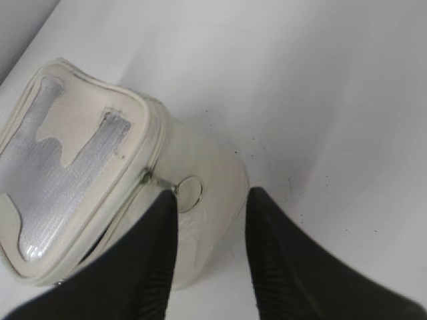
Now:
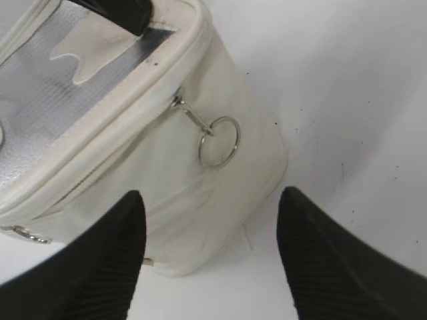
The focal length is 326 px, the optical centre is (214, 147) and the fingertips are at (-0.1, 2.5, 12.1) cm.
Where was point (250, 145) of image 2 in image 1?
[216, 184]
